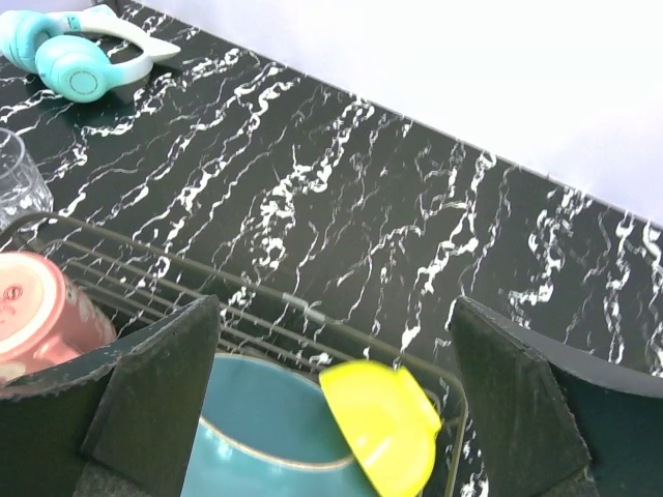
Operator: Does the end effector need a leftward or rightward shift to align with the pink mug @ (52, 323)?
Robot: left
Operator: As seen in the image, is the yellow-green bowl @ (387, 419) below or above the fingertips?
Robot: below
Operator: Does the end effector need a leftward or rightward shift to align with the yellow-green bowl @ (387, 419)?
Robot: right
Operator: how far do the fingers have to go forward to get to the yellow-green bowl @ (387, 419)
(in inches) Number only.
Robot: 0.3
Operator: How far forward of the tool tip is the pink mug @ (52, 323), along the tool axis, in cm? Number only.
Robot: 6.1
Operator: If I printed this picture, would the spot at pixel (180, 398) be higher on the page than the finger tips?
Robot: no
